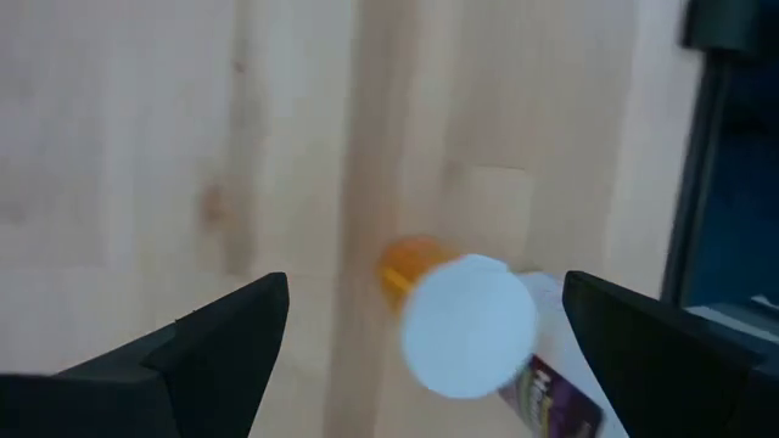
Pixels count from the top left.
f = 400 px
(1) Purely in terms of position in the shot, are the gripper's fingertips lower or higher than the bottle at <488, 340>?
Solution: The gripper's fingertips are higher in the shot.
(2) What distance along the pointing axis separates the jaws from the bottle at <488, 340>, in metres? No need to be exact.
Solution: 0.01 metres more.
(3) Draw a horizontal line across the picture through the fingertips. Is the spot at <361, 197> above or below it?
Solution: The spot at <361, 197> appears above the fingertips in the picture.
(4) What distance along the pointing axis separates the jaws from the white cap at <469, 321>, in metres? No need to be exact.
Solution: 0.01 metres more.
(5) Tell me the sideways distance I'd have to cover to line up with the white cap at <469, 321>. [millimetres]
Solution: That's 14 millimetres to the right.
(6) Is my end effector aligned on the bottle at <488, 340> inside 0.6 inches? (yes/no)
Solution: no
